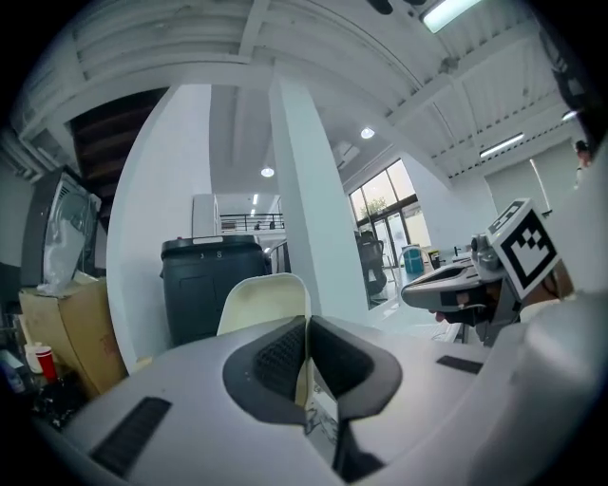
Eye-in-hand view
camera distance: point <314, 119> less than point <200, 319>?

No

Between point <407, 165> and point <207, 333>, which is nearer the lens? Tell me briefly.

Point <207, 333>.

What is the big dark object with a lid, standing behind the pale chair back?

A large plastic bin

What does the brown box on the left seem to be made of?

It seems to be made of cardboard.

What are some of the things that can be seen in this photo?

There is a gripper, a large dark bin, a pale chair back, a white pillar, a brown box, ceiling lights and windows.

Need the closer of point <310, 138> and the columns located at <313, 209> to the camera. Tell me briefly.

Closer: the columns located at <313, 209>

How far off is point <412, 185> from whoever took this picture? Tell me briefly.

That's 4.087 meters.

